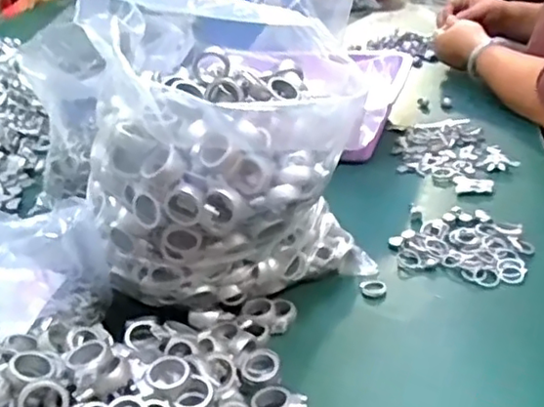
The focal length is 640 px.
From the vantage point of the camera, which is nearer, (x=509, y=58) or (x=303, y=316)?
(x=303, y=316)

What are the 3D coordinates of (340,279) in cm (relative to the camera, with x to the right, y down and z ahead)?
(5.8, 6.5, 54.5)

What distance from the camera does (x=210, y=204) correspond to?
0.408m

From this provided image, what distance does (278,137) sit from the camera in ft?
1.421

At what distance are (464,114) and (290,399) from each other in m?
0.557

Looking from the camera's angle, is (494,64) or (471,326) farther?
(494,64)

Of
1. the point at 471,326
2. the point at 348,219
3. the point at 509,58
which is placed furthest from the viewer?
the point at 509,58

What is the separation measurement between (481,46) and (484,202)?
348 mm

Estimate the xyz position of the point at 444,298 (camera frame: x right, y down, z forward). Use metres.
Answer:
(0.139, 0.076, 0.510)

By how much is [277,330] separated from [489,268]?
0.187 m

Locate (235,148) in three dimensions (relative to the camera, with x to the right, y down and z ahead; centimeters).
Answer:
(-2.3, -3.4, 40.2)

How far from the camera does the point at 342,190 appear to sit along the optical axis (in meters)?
0.676

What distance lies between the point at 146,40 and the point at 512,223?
382 millimetres

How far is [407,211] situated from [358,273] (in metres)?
0.113

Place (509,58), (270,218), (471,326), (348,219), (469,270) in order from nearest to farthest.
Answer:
(270,218), (471,326), (469,270), (348,219), (509,58)

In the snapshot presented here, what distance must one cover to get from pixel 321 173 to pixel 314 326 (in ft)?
0.422

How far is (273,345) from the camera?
479 millimetres

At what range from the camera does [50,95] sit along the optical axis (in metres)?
0.630

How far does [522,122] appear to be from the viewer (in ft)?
2.566

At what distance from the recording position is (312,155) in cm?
44.0

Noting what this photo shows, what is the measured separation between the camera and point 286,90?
0.476 meters

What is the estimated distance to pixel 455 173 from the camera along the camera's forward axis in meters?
0.692

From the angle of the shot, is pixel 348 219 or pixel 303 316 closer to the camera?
pixel 303 316
